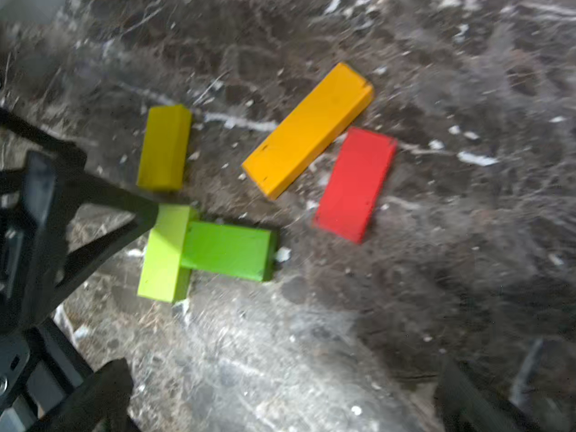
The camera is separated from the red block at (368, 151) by 7.1in.
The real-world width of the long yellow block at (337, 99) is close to 1.2in.
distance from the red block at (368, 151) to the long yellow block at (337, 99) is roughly 1.5in
